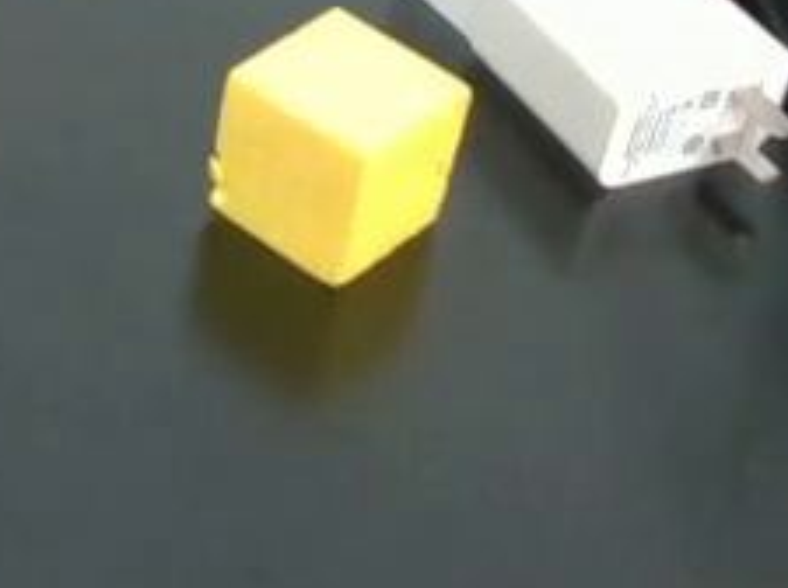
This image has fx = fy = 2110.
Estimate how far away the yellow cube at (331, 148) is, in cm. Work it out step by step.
True span: about 5.1 cm
Edges: (270, 250), (396, 40)
Span in the image = sqrt((396 - 270)^2 + (250 - 40)^2) = 245 px
Depth = focal length * true span / span in the image = 2110 * 5.1 / 245 = 43.9 cm
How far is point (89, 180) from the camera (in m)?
0.452
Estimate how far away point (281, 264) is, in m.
0.437
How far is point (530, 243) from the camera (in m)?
0.451
